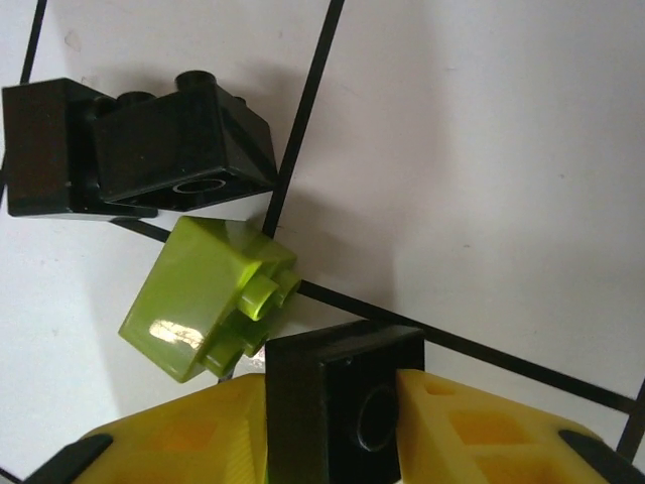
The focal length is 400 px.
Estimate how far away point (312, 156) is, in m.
0.109
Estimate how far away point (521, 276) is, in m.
0.096
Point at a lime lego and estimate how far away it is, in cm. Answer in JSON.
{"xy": [207, 297], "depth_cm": 8.3}
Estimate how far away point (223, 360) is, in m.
0.088
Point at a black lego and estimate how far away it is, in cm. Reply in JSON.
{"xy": [343, 398], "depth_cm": 7.3}
